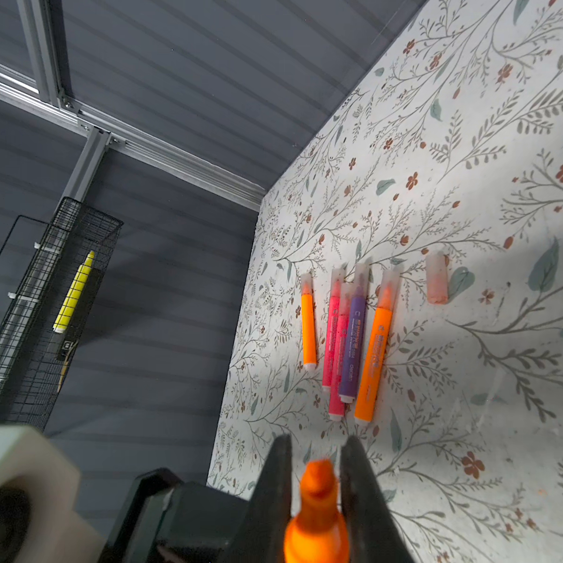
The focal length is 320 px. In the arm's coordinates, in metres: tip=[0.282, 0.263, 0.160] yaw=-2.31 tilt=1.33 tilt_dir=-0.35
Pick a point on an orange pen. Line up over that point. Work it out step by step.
Orange pen: at (313, 531)
Going straight down, the gripper lands at: (315, 454)
Gap right in the picture ≈ 0.023 m
Gap up in the picture ≈ -0.017 m
Picture right, in the arm's axes = (cos(yaw), sin(yaw)) = (cos(-2.31), sin(-2.31)) = (-0.674, -0.739)
Picture up, in the arm's axes = (-sin(yaw), cos(yaw)) = (0.739, -0.674)
Move = gap right * picture right + gap up * picture up = 0.023 * (-0.674, -0.739) + (-0.017) * (0.739, -0.674) = (-0.028, -0.006) m
Target = tip + move = (0.282, 0.263) + (-0.028, -0.006) = (0.254, 0.257) m
Length of the move = sqrt((-0.028)^2 + (-0.006)^2) = 0.029 m
Lined up to begin with (within 0.02 m)? 0.029 >= 0.02, so no
